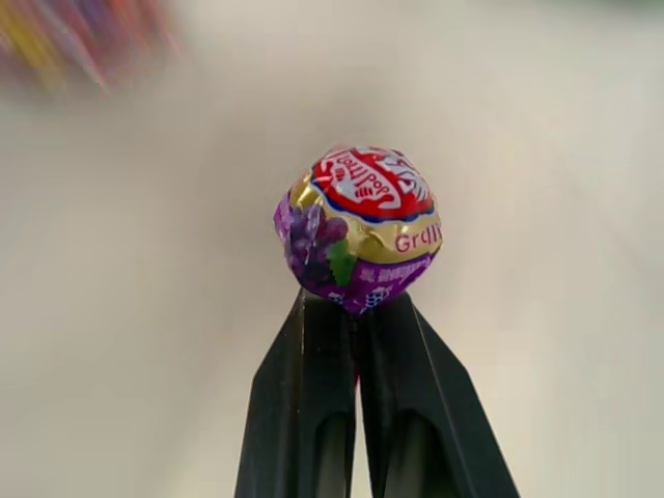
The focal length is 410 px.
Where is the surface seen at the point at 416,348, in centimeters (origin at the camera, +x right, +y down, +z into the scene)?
(1.5, 1.6, 6.8)

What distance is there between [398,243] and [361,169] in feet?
0.053

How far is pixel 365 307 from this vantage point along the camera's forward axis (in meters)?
0.074

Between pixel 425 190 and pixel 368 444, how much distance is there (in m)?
0.046

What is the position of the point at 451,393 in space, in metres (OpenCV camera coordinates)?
(0.019, 0.022, 0.063)

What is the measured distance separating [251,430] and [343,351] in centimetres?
1.9

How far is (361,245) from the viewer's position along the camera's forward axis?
6.7cm

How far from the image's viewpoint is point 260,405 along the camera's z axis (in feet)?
0.206

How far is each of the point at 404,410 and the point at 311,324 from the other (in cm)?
2.1

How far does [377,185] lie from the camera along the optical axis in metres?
0.073

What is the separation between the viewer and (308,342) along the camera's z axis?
68 mm

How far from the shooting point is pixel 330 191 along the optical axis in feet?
0.234

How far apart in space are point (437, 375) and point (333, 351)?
0.017 m

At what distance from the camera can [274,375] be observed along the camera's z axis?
2.58 inches

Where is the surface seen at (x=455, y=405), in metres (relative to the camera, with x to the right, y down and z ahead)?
(0.020, 0.024, 0.061)

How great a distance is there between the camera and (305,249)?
71 mm

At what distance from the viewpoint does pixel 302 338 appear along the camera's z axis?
6.8 centimetres
